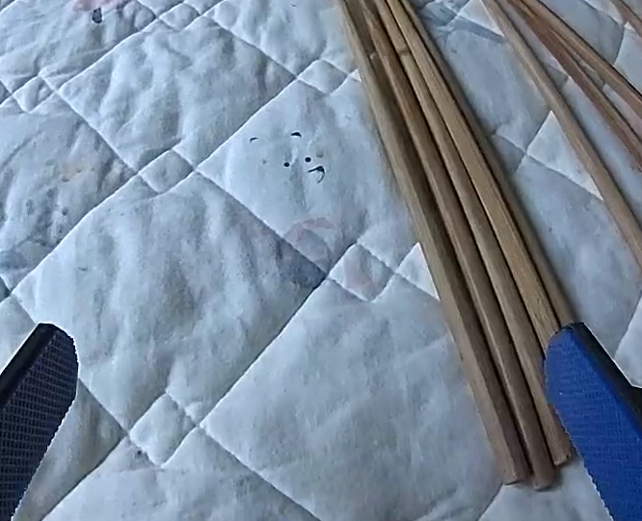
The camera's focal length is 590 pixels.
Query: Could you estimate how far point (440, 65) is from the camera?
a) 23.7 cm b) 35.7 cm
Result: a)
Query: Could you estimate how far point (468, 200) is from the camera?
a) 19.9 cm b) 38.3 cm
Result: a)
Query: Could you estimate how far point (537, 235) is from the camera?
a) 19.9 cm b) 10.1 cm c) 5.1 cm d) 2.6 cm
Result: a)
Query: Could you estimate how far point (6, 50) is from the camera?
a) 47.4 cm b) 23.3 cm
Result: b)
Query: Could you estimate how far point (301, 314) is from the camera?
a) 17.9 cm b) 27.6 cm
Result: a)
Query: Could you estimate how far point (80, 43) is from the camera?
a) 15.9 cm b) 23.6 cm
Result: b)
